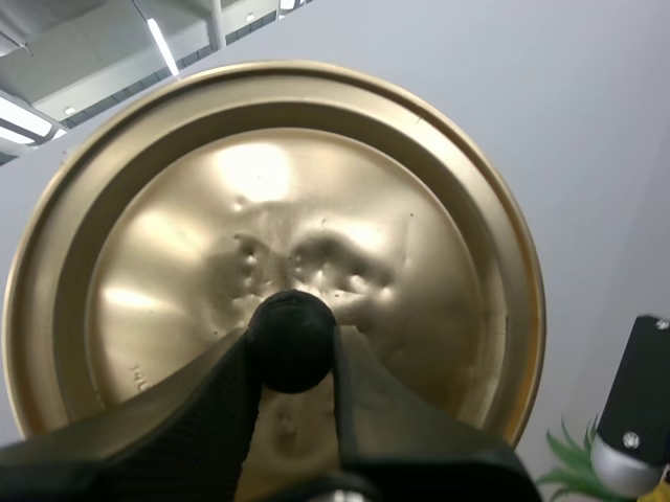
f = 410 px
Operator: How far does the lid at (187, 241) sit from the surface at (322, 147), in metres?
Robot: 0.066
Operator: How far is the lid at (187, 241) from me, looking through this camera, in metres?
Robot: 0.162
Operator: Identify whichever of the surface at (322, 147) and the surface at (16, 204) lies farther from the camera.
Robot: surface at (16, 204)
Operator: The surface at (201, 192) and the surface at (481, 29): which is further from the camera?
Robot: surface at (481, 29)
